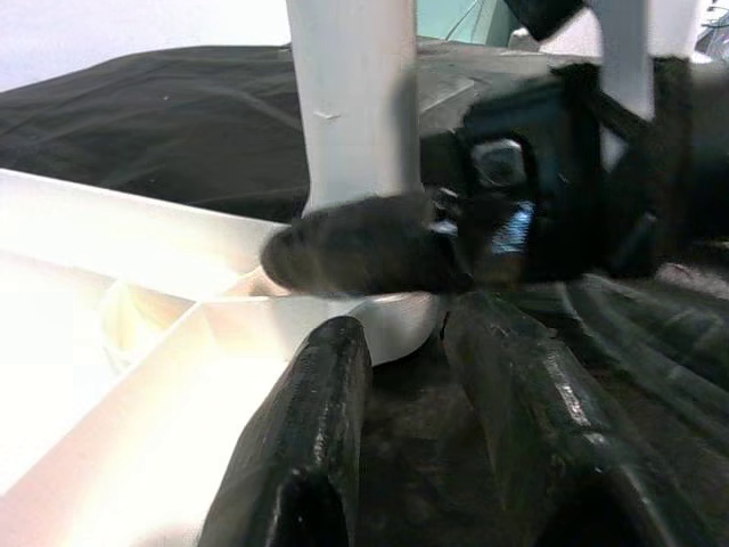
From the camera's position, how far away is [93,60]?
0.529 m

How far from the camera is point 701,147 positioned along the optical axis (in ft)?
0.291

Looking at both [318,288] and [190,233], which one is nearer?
[318,288]

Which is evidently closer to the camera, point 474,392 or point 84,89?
point 474,392

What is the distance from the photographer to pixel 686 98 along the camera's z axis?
3.53 inches

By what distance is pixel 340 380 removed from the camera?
0.238ft

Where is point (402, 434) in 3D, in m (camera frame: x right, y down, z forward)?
(0.010, 0.048, 0.140)

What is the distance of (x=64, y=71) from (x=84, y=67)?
2.2 cm

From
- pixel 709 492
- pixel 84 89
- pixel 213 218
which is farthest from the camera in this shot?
pixel 84 89

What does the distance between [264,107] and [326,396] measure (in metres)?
0.348

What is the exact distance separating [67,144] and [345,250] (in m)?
0.328

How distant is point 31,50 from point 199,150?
13.23 inches

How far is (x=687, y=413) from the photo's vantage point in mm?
143

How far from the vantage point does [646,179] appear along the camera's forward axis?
0.096 meters

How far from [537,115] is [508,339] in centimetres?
5.5

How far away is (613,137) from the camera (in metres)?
0.098

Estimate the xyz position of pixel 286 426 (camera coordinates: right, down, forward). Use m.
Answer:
(-0.011, 0.021, 0.063)

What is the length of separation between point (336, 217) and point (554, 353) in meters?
0.065

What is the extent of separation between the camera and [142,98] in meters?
0.415

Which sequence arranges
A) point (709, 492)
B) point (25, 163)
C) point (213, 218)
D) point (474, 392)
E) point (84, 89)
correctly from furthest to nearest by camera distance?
1. point (84, 89)
2. point (25, 163)
3. point (213, 218)
4. point (709, 492)
5. point (474, 392)

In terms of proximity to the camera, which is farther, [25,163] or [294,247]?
[25,163]

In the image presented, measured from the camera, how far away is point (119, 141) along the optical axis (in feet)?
1.101

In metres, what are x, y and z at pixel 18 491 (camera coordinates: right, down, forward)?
(-0.072, 0.044, 0.094)
